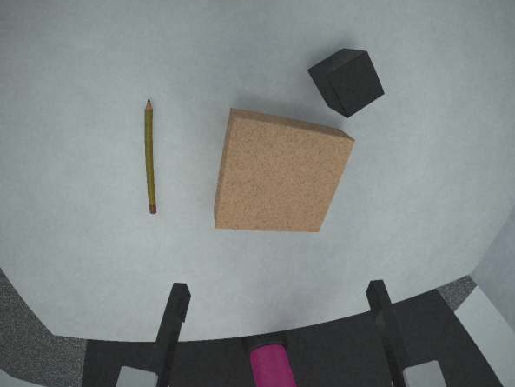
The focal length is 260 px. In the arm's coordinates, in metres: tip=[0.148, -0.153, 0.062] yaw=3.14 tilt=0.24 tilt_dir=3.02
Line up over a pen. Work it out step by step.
Pen: pixel (149, 156)
Going straight down, the gripper lands at: (245, 185)
Error right in the picture ≈ -0.082 m
Error up in the picture ≈ 0.029 m
Picture right, in the arm's axes = (cos(yaw), sin(yaw)) = (cos(3.14), sin(3.14)) = (-1.000, 0.002)
Picture up, in the arm's axes = (-sin(yaw), cos(yaw)) = (-0.002, -1.000)
Move = error right · picture right + error up · picture up = -0.082 · (-1.000, 0.002) + 0.029 · (-0.002, -1.000) = (0.082, -0.029) m
Target = tip + move = (0.148, -0.153) + (0.082, -0.029) = (0.230, -0.182) m
Length of the move = √(0.082² + (-0.029)²) = 0.087 m
Lined up before the move (within 0.02 m)? 0.087 ≥ 0.02, so no
